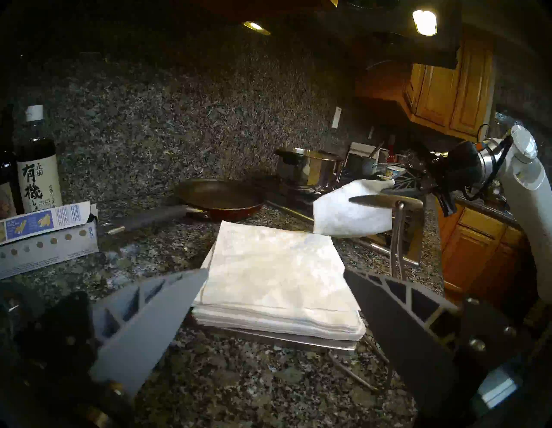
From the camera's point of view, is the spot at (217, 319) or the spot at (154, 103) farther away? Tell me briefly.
The spot at (154, 103), by depth.
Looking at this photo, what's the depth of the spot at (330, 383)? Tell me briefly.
Maybe 17.1 centimeters.
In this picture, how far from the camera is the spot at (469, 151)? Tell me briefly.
Looks like 26.1 centimeters.
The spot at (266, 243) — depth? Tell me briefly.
Around 29.2 centimeters.
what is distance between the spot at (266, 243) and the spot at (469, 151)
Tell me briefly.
It's about 32.8 centimeters.
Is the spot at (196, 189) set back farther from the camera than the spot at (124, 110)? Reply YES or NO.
YES.
